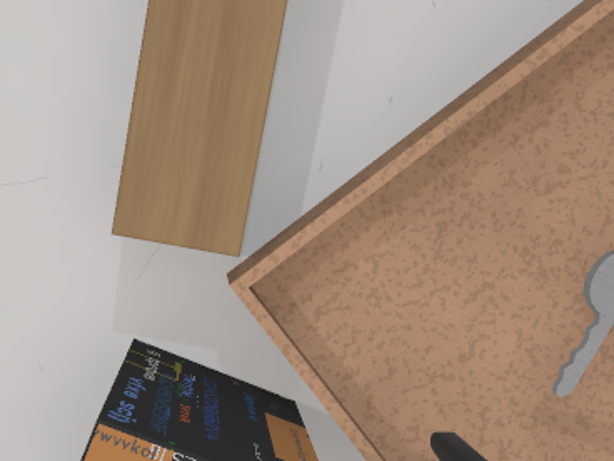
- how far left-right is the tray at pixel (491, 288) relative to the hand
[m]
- right: 0.100 m
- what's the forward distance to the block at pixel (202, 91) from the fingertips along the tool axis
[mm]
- roughly 49 mm
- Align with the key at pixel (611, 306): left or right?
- right
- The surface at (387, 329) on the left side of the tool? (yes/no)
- no
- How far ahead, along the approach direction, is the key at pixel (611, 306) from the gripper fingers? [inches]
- roughly 2.8 in
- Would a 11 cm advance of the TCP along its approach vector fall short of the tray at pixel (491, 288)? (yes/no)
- no
